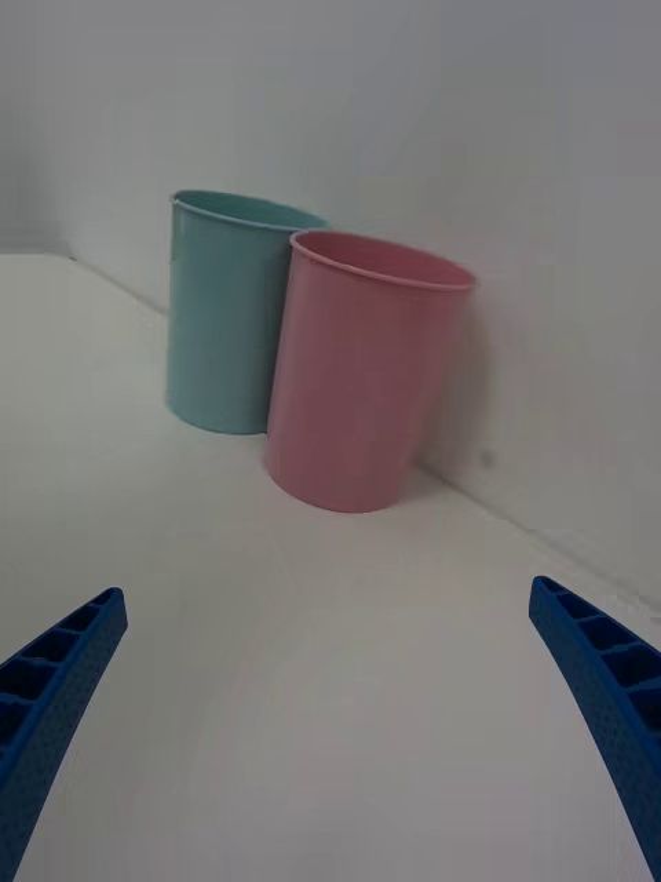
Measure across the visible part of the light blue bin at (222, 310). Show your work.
Actual span ≈ 26.3 cm
Edges: (186, 422), (253, 198)
Span in pixels = √((253 − 186)² + (422 − 198)²) = 234 px
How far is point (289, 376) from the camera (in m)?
0.48
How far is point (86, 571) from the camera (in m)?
0.39
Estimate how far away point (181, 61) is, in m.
0.69
